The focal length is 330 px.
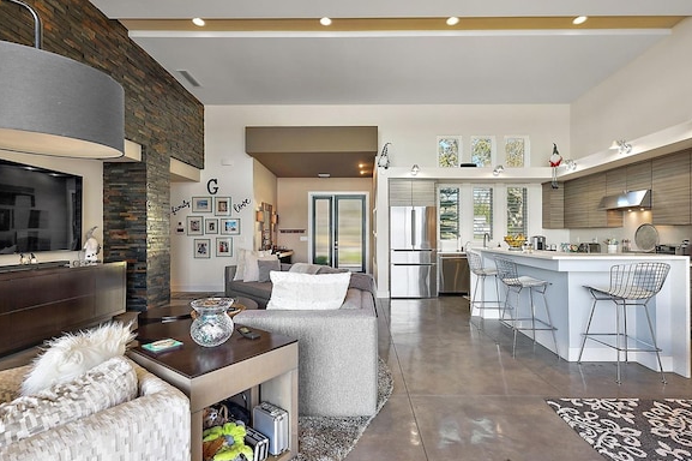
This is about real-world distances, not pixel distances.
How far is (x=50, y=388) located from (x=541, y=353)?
368cm

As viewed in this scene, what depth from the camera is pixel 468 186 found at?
6615 millimetres

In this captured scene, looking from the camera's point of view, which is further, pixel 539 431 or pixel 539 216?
pixel 539 216

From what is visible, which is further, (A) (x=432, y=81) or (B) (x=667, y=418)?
(A) (x=432, y=81)

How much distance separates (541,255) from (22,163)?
214 inches

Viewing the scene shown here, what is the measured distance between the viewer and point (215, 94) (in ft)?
20.1

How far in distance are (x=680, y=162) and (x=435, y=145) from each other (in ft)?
11.6

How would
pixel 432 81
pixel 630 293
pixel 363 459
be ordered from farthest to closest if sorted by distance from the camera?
pixel 432 81 > pixel 630 293 > pixel 363 459

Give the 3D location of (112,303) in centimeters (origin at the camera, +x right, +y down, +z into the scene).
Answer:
(-296, 92, 438)

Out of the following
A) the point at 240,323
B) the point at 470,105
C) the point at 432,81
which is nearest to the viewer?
the point at 240,323

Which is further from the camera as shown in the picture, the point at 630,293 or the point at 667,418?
the point at 630,293

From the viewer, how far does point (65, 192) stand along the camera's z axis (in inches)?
161

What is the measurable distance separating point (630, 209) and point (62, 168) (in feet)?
25.7

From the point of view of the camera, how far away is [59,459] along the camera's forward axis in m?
0.87

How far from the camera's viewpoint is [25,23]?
3.09 m

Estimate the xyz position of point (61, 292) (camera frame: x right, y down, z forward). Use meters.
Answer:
(-2.98, 0.65, 3.64)

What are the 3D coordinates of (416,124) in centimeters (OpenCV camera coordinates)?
(140, -208, 646)

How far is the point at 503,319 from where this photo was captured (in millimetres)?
4309

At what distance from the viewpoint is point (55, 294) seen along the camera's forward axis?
3.57 m

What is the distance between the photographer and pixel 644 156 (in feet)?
14.1

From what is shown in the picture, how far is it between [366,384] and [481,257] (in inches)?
122

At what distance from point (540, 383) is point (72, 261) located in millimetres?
5213

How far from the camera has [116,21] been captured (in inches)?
165
